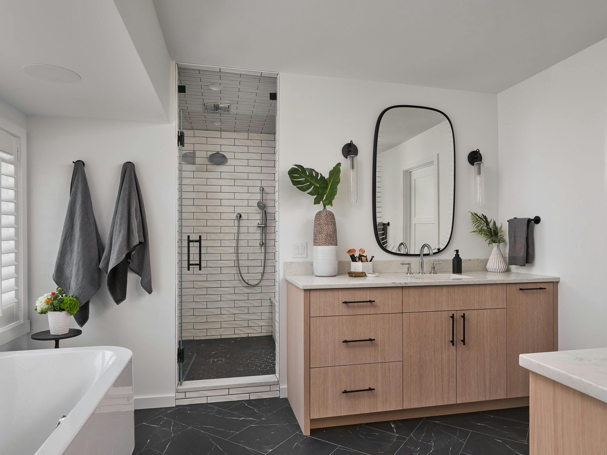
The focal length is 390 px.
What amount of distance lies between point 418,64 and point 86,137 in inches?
92.8

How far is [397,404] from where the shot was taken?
7.97 feet

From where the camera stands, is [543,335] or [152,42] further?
[543,335]

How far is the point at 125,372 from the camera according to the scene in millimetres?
1913

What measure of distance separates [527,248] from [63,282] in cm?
327

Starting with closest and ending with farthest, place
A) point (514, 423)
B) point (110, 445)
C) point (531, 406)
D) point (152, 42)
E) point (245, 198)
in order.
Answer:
point (531, 406) < point (110, 445) < point (152, 42) < point (514, 423) < point (245, 198)

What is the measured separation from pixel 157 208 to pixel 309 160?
45.2 inches

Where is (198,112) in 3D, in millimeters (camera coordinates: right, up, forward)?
(-955, 1051, 3629)

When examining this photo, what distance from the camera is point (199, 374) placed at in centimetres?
303

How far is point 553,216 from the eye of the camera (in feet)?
9.20

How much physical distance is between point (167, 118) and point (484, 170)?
2528 millimetres

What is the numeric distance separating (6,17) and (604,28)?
2996 millimetres

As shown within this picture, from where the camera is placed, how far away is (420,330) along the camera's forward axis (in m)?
2.47

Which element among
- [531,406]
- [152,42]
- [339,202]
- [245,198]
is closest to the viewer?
[531,406]

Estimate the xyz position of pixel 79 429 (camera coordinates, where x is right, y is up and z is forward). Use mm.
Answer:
(-722, -652, 1297)

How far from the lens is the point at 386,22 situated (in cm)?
228

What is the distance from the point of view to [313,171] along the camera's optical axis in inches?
110

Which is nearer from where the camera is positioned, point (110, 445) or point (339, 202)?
point (110, 445)

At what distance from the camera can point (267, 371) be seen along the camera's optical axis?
3.11 m

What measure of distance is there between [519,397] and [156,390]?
8.18 ft

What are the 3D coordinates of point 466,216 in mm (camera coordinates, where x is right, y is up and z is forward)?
(1372, 96, 3269)

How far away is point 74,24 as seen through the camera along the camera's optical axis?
144cm
